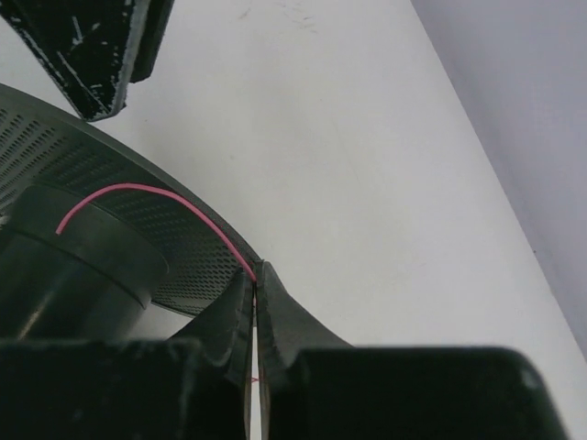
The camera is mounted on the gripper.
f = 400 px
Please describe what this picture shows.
The picture shows dark gripper jaws at the bottom with a thin pinkish-red strand arching from where they meet, in front of a dark cylindrical object and a curved perforated dark surface, with another dark object at the upper left and a plain pale surface behind them.
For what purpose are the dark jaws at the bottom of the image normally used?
They are normally used to grasp and hold objects.
Camera-to-spot at pixel (49, 81) range?
around 303 millimeters
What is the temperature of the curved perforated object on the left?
Its temperature cannot be determined from the photograph.
